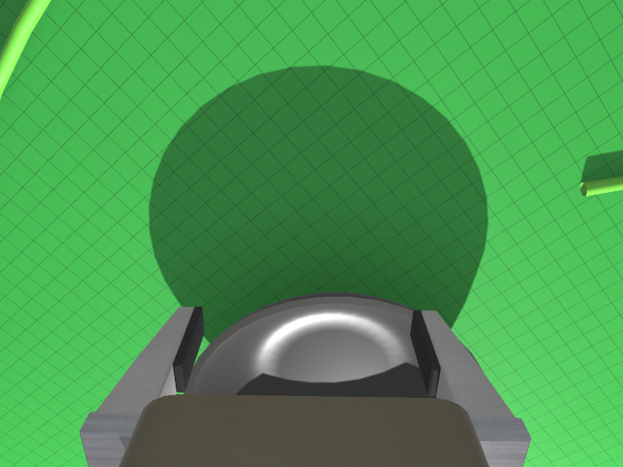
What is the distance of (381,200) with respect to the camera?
181 millimetres

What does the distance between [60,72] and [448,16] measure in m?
0.129

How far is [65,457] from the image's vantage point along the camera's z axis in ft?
0.826

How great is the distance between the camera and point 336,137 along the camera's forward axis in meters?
0.170

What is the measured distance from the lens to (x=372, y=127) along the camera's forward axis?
0.552ft

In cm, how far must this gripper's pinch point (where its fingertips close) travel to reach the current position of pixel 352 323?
6.0

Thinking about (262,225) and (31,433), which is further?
(31,433)

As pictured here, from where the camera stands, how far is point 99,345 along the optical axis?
0.710ft

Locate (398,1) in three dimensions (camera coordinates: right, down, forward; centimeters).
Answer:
(2.7, -7.2, 15.0)

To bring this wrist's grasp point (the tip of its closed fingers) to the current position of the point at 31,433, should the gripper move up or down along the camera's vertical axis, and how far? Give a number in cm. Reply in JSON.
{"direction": "down", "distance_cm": 7.5}

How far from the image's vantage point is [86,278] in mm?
200

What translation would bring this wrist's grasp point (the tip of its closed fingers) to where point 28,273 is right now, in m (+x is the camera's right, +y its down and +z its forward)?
(-0.116, -0.010, 0.053)

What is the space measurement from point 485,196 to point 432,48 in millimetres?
57

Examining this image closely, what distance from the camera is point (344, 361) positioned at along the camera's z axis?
0.212m

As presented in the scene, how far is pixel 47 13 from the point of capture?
6.07 inches

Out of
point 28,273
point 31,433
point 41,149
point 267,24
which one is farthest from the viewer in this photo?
point 31,433

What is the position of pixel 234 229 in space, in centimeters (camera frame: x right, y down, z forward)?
(-3.0, -0.2, 18.8)

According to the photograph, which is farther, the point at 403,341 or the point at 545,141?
the point at 403,341

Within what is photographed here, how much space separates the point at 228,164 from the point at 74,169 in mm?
57

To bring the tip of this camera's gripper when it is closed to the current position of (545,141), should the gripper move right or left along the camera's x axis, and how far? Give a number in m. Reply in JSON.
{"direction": "right", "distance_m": 0.083}

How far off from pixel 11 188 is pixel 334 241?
0.406 ft

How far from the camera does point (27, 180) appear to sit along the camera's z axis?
181mm

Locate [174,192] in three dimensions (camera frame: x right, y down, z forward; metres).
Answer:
(-0.051, -0.015, 0.181)

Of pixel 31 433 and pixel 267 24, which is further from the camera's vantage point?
pixel 31 433

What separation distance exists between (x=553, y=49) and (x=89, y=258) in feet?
0.608

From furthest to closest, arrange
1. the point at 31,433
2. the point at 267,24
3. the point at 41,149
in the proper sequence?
the point at 31,433 → the point at 41,149 → the point at 267,24

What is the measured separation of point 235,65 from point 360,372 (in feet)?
0.450
